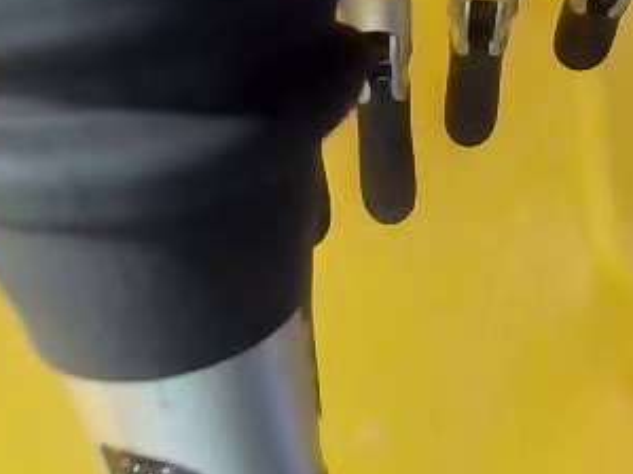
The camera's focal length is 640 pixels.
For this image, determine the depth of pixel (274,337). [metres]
0.063
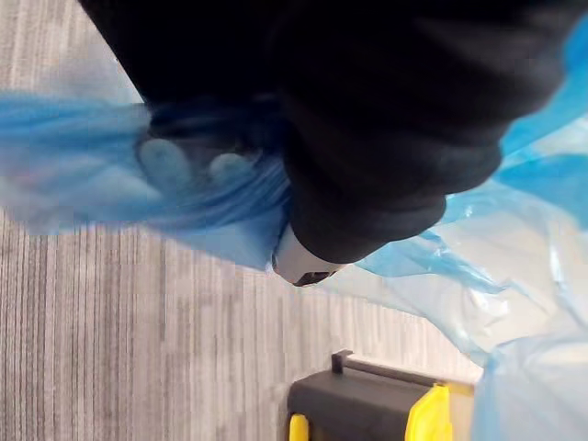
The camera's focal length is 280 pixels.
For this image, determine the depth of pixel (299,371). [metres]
0.985
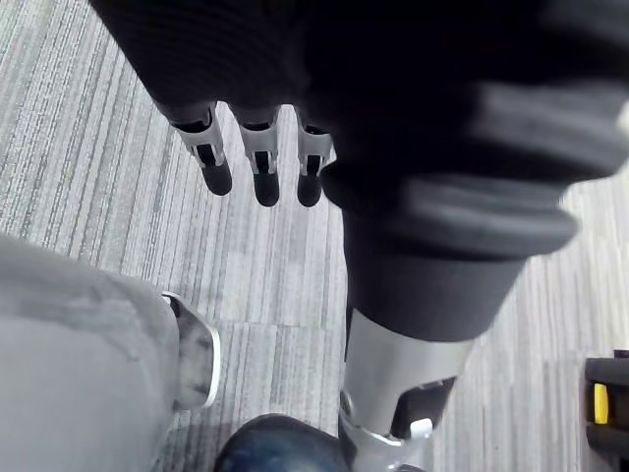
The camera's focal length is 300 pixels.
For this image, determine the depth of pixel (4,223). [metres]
0.336
